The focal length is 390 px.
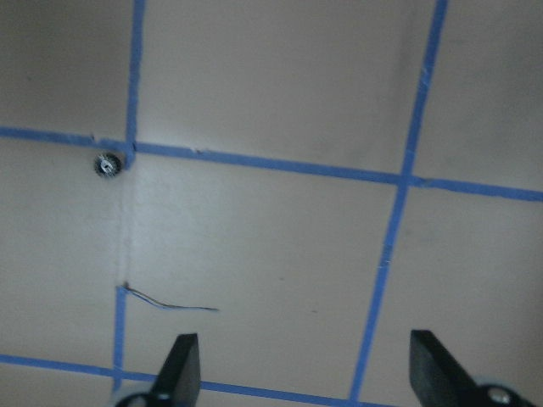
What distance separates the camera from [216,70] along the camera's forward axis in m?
0.337

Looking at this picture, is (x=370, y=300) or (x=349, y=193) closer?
(x=349, y=193)

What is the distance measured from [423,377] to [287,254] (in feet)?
0.797

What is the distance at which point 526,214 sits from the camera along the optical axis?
357mm

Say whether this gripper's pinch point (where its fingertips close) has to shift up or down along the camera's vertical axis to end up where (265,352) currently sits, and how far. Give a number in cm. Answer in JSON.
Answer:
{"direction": "down", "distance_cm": 9.3}

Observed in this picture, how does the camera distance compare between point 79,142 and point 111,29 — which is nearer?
point 111,29

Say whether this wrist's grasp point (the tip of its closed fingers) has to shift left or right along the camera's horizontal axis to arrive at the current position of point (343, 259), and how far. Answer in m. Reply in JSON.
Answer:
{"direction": "right", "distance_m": 0.054}

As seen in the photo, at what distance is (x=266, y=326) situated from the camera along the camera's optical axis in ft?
1.289

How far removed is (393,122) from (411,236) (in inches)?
4.17

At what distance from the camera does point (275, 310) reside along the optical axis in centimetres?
38.8

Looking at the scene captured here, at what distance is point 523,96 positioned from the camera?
33.3 cm

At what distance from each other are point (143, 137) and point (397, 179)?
0.230 meters

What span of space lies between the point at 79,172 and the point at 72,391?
0.239 m

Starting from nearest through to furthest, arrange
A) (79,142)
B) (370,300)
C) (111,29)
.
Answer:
(111,29)
(79,142)
(370,300)

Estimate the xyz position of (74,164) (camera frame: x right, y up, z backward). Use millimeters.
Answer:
(-182, 35, -360)

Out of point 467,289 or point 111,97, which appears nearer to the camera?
point 111,97

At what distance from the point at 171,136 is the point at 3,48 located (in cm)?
16.2

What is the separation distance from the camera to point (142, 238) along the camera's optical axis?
37.5 centimetres

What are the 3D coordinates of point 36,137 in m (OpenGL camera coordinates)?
(-0.214, 0.060, -0.356)

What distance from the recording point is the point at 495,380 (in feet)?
1.307

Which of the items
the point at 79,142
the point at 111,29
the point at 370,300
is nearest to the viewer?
the point at 111,29

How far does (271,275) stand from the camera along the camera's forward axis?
1.245ft

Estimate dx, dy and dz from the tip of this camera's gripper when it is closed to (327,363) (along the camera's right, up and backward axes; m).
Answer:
(0.044, -0.105, -0.240)

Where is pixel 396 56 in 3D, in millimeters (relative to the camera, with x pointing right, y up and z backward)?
(103, 123, -329)

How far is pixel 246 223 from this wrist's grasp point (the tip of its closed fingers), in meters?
0.215

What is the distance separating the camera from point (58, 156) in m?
0.359

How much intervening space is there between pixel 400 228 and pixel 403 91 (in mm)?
122
